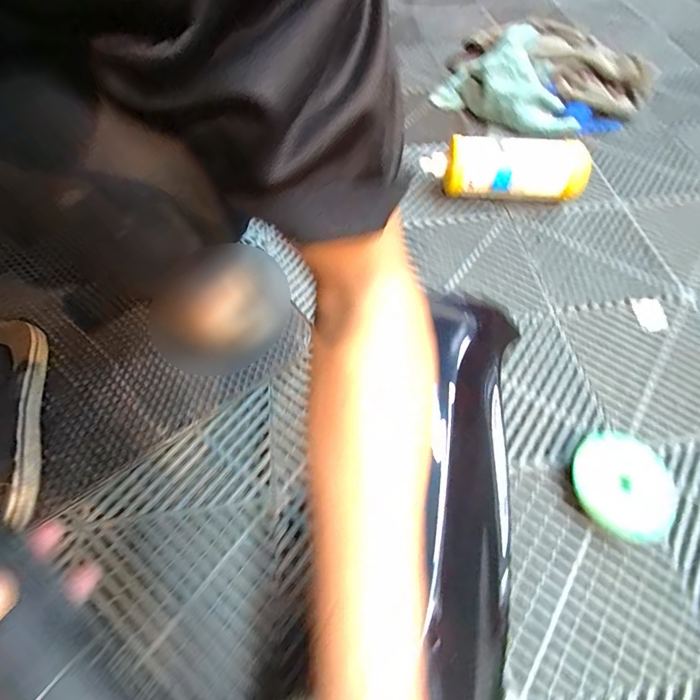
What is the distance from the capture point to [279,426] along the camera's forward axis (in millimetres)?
452

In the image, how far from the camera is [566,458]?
0.433 meters

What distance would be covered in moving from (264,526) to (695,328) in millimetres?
612

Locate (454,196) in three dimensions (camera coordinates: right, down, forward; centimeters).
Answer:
(17.1, -25.3, 63.4)

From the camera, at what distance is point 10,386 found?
1.390 feet

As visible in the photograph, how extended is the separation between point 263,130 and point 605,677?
493mm

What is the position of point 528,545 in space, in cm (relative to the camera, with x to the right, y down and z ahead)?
(18.2, 20.0, 39.3)

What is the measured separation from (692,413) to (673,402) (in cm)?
2.1

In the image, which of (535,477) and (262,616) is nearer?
(262,616)

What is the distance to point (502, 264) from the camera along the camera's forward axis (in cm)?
58.4

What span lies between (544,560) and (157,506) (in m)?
0.404

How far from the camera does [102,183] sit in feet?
0.500

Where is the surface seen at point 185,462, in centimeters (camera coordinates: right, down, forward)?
(-18.9, 12.9, 44.3)

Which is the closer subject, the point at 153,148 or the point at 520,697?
the point at 153,148

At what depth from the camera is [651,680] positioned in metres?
0.341

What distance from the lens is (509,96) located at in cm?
69.1

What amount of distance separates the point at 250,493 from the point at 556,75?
90.6cm

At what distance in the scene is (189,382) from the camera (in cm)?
47.1

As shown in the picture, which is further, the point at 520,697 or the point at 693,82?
the point at 693,82

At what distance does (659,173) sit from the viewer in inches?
27.90

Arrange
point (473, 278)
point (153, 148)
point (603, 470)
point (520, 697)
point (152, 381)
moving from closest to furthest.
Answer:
point (153, 148)
point (520, 697)
point (603, 470)
point (152, 381)
point (473, 278)

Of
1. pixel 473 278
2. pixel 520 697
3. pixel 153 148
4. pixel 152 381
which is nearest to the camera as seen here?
pixel 153 148

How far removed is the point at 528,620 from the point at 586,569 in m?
0.078
